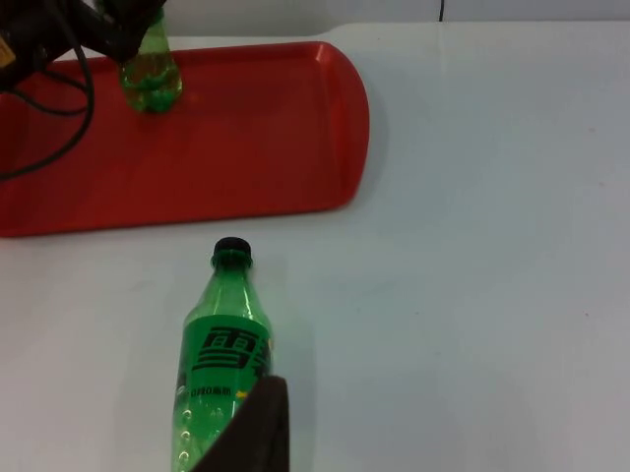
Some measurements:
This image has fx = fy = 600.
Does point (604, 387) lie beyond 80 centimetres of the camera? no
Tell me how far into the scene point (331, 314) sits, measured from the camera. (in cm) Close to 46.0 centimetres.
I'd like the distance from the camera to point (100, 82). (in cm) The depth is 66.5 centimetres.
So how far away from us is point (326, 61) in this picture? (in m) I'd say 0.654 metres.
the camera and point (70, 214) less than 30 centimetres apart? no
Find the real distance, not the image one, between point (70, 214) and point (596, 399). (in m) Close to 0.446 metres.
